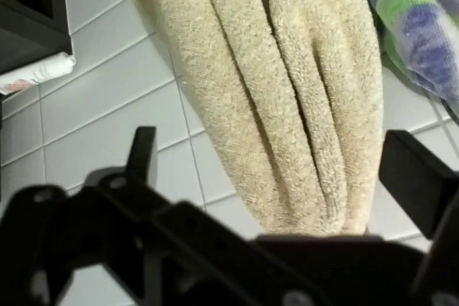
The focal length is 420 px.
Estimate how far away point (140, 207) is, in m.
0.102
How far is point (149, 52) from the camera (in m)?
0.506
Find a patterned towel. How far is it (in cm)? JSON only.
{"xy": [447, 48], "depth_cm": 25.3}
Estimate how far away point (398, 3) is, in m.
0.272
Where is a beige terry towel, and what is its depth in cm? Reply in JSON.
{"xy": [320, 8], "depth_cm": 29.7}
